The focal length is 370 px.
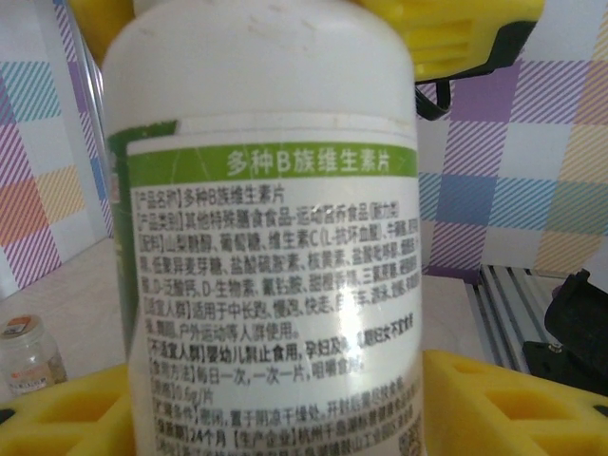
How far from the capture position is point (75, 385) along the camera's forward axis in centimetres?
7.1

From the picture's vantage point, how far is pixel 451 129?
60.0 centimetres

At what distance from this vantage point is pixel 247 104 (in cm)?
5.1

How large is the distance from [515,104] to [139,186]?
646 mm

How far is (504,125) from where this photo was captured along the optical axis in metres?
0.58

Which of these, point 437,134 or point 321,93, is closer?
point 321,93

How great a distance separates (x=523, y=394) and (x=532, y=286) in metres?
0.64

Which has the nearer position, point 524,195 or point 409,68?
point 409,68

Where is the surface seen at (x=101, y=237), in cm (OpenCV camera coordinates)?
(-41.3, 1.6, 77.5)

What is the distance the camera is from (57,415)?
2.57 inches

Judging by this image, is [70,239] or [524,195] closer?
[524,195]

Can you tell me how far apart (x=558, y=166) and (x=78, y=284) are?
802 mm

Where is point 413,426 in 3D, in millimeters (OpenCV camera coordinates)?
(21, 36, 67)

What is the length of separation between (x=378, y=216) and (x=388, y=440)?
38 mm

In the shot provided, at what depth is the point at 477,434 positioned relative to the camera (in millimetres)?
62

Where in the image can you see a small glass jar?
[28, 356]

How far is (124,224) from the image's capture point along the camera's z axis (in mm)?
57

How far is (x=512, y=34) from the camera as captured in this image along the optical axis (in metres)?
0.06
